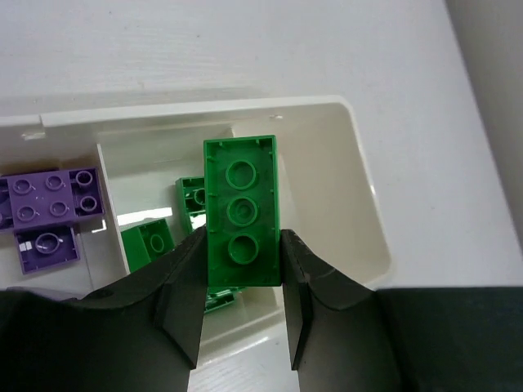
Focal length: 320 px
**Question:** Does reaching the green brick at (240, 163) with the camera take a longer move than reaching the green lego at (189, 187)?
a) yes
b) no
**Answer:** b)

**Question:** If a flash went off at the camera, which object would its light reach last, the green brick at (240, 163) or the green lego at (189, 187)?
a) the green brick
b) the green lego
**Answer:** b)

